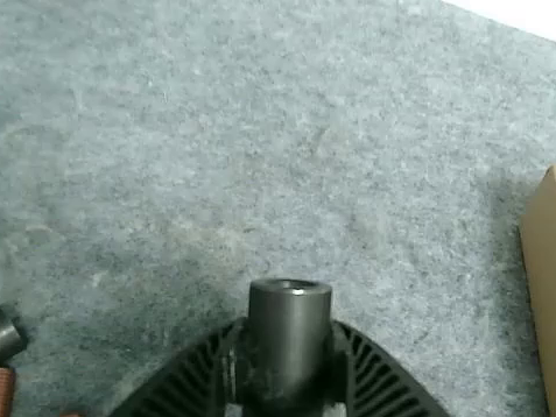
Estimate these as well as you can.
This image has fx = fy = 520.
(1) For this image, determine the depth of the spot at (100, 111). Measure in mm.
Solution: ~275 millimeters.
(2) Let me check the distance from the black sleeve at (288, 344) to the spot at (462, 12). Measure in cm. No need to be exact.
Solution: ~36 centimeters.
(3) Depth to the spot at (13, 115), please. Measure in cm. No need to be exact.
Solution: ~27 centimeters.
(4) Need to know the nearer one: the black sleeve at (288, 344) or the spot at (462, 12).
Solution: The black sleeve at (288, 344).
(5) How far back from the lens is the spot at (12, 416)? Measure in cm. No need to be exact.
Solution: ~17 centimeters.
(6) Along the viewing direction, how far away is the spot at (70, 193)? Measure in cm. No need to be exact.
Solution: ~24 centimeters.
